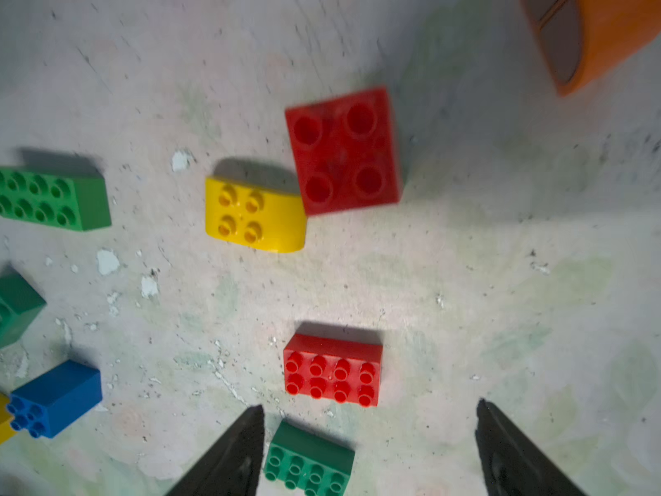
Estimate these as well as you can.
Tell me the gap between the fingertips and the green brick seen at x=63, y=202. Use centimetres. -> 22.5 centimetres
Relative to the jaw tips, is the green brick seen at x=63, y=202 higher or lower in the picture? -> higher
